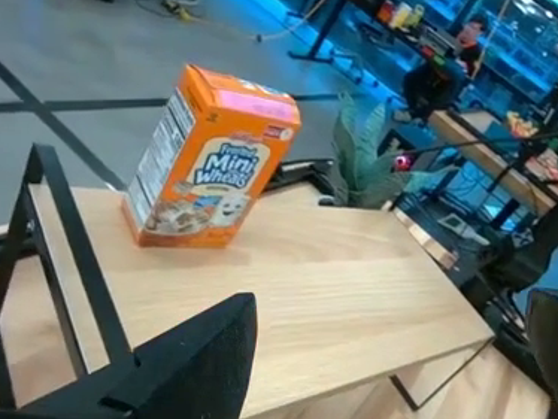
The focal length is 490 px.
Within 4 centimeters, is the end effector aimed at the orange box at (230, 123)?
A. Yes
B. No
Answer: B
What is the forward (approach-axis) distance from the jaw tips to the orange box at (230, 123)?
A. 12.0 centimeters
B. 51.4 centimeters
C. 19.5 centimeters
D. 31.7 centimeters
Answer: C
